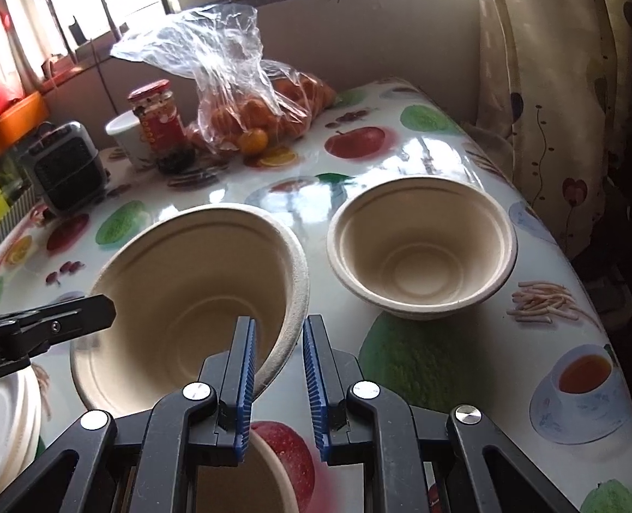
(1) Is it the spot at 163,186 or the spot at 529,278 that's farther from the camera?
A) the spot at 163,186
B) the spot at 529,278
Solution: A)
(2) Camera distance of the spot at 189,350?
A) 11.6 cm
B) 5.1 cm
C) 17.6 cm
D) 7.7 cm
Solution: C)
(3) Of the spot at 166,219 and the spot at 336,187, which lies nearer to the camera?
A) the spot at 166,219
B) the spot at 336,187
Solution: A)
(4) what depth is the spot at 240,157 at
A) 89.3 cm
B) 45.0 cm
Solution: B)
(5) What is the depth value of the spot at 314,159?
A) 41.0 cm
B) 27.8 cm
Solution: A)
(6) How distant is the spot at 163,186 from the spot at 529,278?
A) 144.6 cm
B) 259.4 cm
C) 44.9 cm
D) 80.6 cm
Solution: C)
